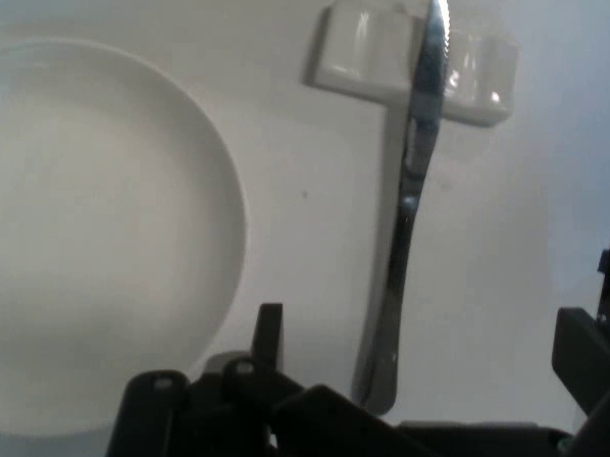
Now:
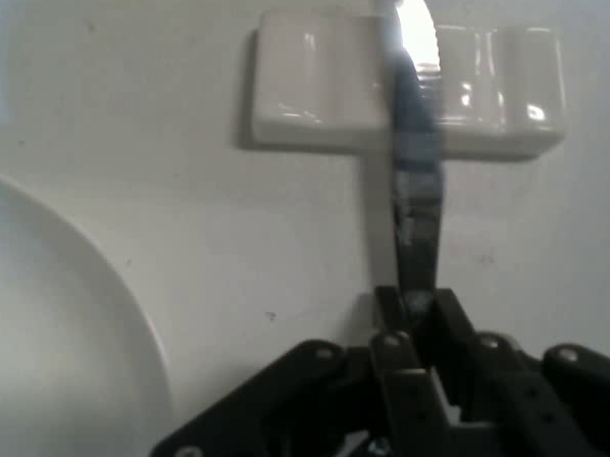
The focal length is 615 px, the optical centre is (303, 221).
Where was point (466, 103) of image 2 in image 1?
[453, 83]
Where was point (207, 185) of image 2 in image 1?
[281, 104]
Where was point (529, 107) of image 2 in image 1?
[492, 92]
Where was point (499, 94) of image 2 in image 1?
[475, 81]
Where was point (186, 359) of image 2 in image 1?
[250, 210]
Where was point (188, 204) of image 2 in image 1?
[266, 114]
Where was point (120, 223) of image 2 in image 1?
[223, 119]
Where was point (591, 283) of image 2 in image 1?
[509, 212]
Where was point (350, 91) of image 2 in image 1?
[383, 61]
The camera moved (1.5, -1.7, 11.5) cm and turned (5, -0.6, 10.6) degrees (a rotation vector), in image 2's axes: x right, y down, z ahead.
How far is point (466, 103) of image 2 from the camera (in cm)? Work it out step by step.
Match in image 1: (453, 83)
Lens distortion: small
With the camera's turn undone = (453, 83) rotated by (-5, 0.6, -10.6) degrees = (434, 113)
Parallax in x = 434 − 466 = -32 px
Pixels from centre = 434 − 303 = 131 px
Depth = (focal length × move right − pixels from centre × move ahead) / parallax = (615 × 1.5 − 131 × 11.5) / (-32) = (922.5 − 1506.5) / (-32) = -584 / (-32) = 18.2 cm
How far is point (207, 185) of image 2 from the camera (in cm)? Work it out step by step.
Match in image 1: (281, 104)
Lens distortion: small
With the camera's turn undone = (281, 104) rotated by (-5, 0.6, -10.6) degrees = (272, 164)
Parallax in x = 272 − 207 = 65 px
Pixels from centre = 272 − 303 = -31 px
Depth = (focal length × move right − pixels from centre × move ahead) / parallax = (615 × 1.5 − (-31) × 11.5) / 65 = (922.5 − (-356.5)) / 65 = 1279 / 65 = 19.7 cm
